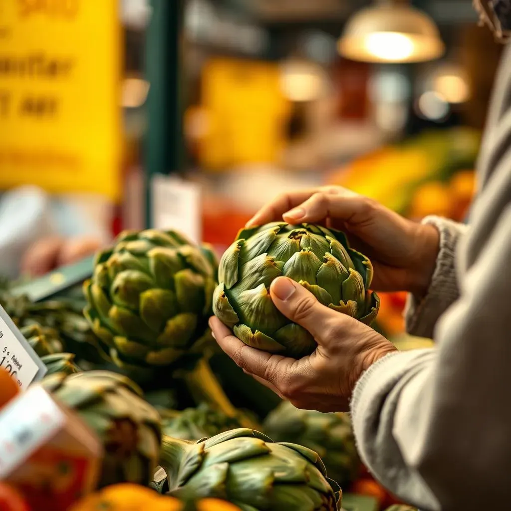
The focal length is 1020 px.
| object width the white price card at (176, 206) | 5.6 centimeters. |
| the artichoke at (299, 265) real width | 10.5 centimeters. |
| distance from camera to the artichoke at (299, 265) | 65.5 centimeters. |
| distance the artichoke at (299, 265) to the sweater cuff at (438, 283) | 17.7 centimeters. |
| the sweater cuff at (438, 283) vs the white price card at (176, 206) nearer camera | The sweater cuff. |
